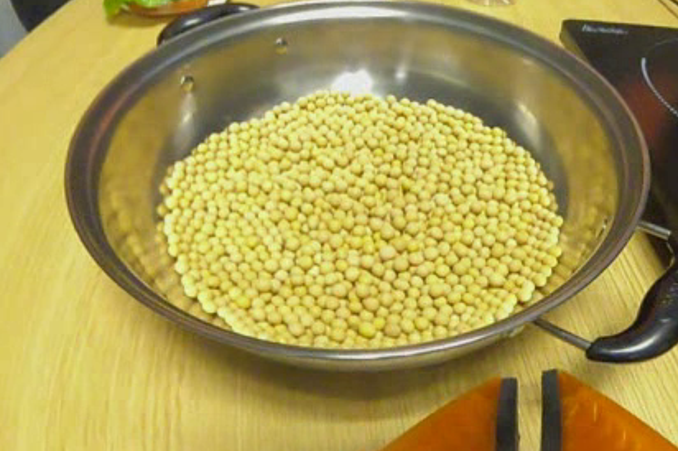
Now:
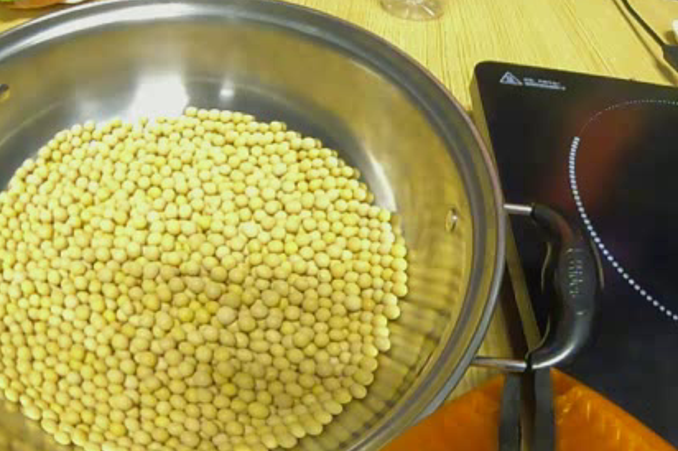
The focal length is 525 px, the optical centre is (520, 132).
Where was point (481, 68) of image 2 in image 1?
[566, 25]
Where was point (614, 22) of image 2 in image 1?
out of view
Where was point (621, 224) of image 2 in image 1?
out of view
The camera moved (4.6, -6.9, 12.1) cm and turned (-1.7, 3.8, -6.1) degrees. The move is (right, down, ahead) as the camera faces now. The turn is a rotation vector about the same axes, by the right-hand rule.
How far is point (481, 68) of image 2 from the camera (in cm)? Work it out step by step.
Same point in image 1: (566, 25)
Lens distortion: too large to triangulate
Depth ≈ 30.8 cm
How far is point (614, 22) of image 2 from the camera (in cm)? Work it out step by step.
Same point in image 1: out of view, so can't triangulate
Depth ≈ 56.3 cm
